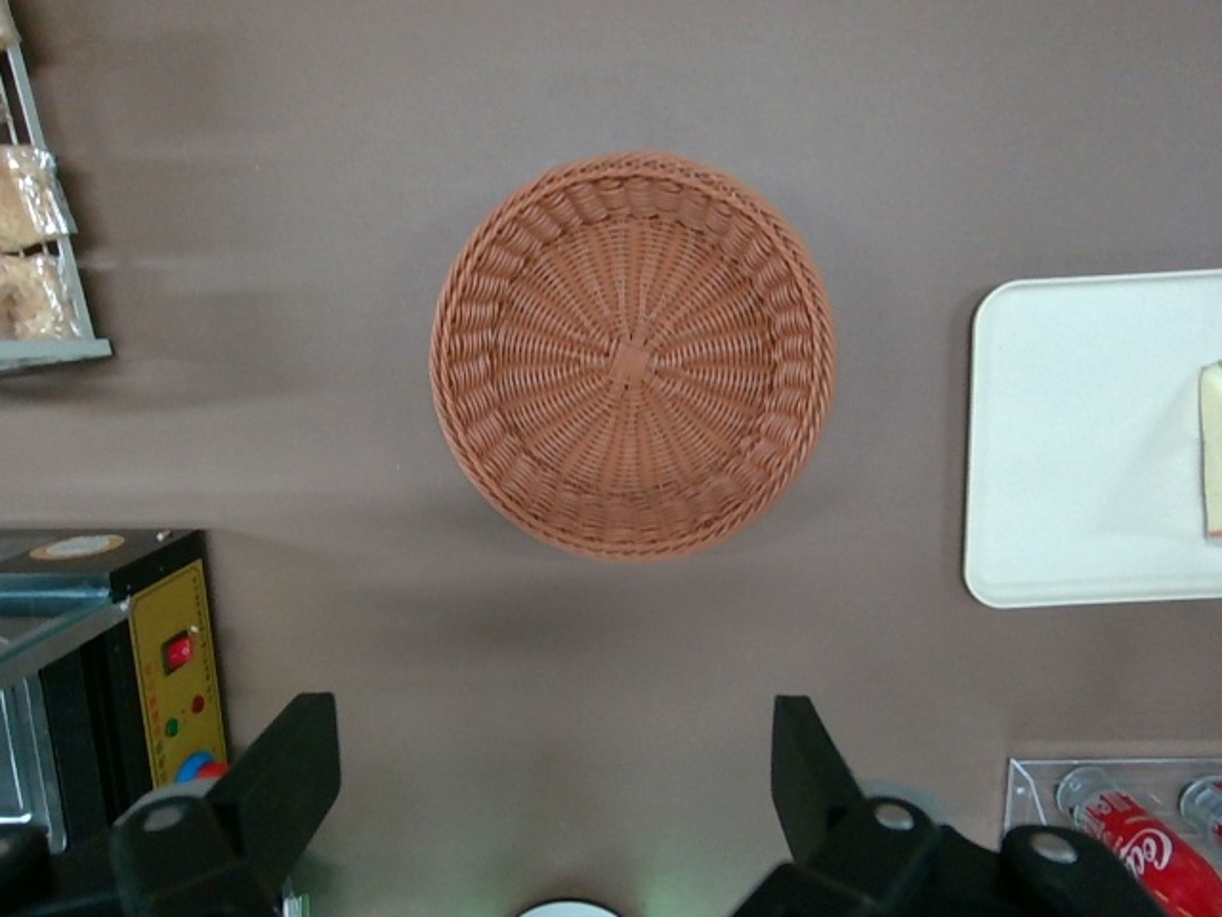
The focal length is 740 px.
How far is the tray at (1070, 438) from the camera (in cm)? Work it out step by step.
Real size: about 26.8 cm
Edge pixels: (1092, 277), (1092, 604)
Apparent size = 604 - 277 = 327 px
Depth = focal length * real size / apparent size = 740 * 26.8 / 327 = 60.6 cm
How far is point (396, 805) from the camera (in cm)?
67.2
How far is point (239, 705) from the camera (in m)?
0.656
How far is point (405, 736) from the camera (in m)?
0.658
